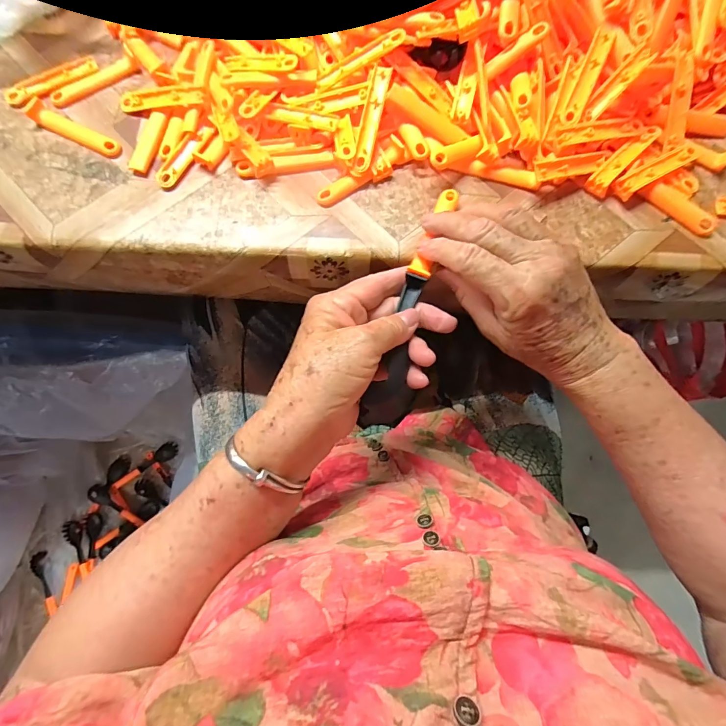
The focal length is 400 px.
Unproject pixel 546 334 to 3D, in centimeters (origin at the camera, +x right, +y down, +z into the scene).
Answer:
(11.6, -1.8, 25.0)

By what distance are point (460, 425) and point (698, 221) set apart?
264mm

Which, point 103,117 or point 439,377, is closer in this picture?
point 103,117

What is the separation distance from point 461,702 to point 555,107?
1.252 feet

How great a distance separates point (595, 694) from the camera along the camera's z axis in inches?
6.75

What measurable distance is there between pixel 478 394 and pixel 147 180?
0.366 m

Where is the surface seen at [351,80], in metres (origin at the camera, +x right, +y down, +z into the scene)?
(-0.009, -0.220, 0.308)

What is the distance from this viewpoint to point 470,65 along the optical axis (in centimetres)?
30.2

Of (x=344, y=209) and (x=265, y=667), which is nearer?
(x=265, y=667)

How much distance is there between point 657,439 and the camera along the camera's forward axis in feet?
0.832

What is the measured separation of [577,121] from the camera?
300 millimetres

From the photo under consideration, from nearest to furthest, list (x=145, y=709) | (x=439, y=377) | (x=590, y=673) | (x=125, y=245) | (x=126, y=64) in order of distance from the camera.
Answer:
(x=145, y=709) < (x=590, y=673) < (x=125, y=245) < (x=126, y=64) < (x=439, y=377)

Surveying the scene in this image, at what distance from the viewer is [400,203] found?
310mm

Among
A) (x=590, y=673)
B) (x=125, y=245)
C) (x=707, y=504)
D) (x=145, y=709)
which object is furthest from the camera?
(x=125, y=245)

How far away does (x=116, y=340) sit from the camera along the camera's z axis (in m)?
0.582

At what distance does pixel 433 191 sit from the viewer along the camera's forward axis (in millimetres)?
312

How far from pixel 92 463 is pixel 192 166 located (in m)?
0.852

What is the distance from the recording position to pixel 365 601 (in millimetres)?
180

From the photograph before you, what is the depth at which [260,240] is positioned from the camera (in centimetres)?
29.9

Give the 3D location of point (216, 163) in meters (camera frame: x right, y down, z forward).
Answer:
(-0.115, -0.156, 0.310)

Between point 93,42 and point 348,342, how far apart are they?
1.158ft

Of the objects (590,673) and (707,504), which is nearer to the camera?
(590,673)

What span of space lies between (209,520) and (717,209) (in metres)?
0.432
